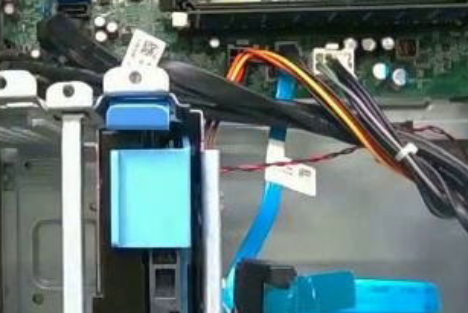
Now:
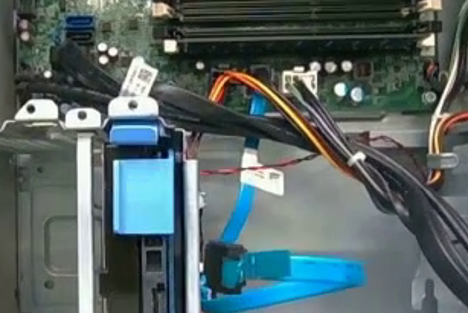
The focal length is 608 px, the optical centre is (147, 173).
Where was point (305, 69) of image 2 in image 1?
[339, 46]
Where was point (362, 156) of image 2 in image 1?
[413, 149]
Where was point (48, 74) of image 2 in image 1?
[35, 53]
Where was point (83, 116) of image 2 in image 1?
[69, 93]
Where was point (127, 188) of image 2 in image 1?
[128, 185]
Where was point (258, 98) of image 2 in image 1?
[284, 80]
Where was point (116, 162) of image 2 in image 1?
[115, 153]
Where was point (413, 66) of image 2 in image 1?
[465, 44]
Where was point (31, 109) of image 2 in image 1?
[1, 83]
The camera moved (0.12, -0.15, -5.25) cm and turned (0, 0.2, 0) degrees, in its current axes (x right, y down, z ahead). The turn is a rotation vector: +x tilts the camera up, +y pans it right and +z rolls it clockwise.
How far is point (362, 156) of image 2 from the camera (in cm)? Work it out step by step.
Same point in image 1: (413, 149)
Lens distortion: small
Corrected for the turn = (413, 149) rotated by (0, -0.2, 0) degrees = (410, 149)
Shift in x = 410 − 362 = 48 px
Pixels from centre = 410 − 147 = 263 px
Depth = (focal length × move right − pixels from centre × move ahead) ÷ shift = (608 × 0.12 − 263 × (-5.25)) ÷ 48 = (72.96 − (-1380.75)) ÷ 48 = 1453.71 ÷ 48 = 30.3 cm
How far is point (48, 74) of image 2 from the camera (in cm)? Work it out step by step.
Same point in image 1: (35, 53)
Lens distortion: small
Corrected for the turn = (35, 53) rotated by (0, -0.2, 0) degrees = (33, 53)
Shift in y = 53 − 74 = -21 px
Pixels from centre = 53 − 173 = -120 px
Depth = (focal length × move down − pixels from centre × move ahead) ÷ shift = (608 × (-0.15) − (-120) × (-5.25)) ÷ (-21) = (-91.2 − 630) ÷ (-21) = -721.2 ÷ (-21) = 34.3 cm
